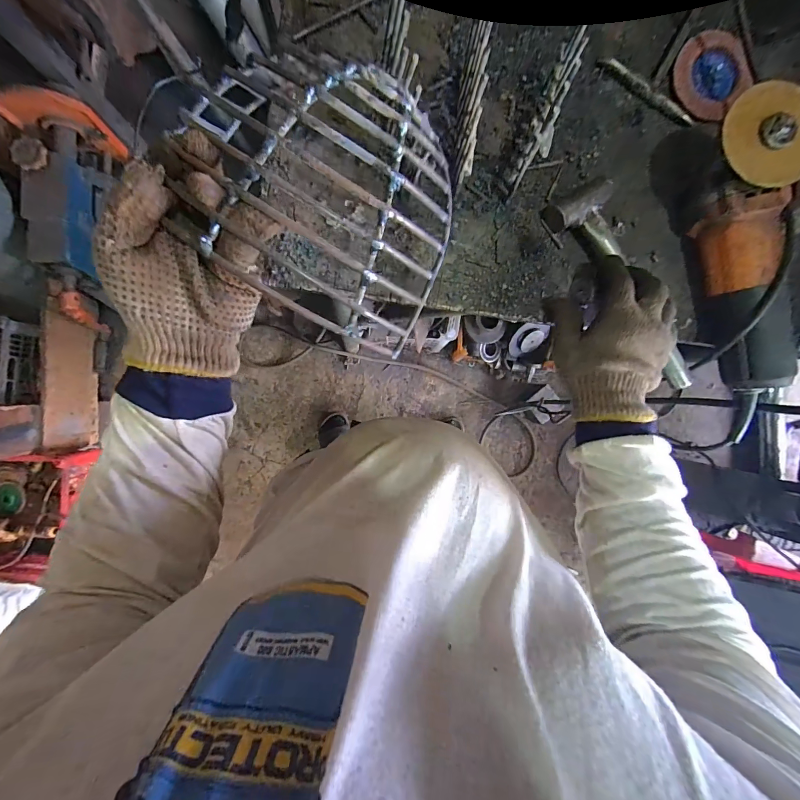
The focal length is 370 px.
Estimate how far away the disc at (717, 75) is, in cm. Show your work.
Endpoints: (715, 29), (715, 122)
Actual span ≈ 10.6 cm
Apparent span = 122 − 29 = 93 px
Depth = focal length × actual span / apparent span = 370 × 10.6 / 93 = 42.2 cm
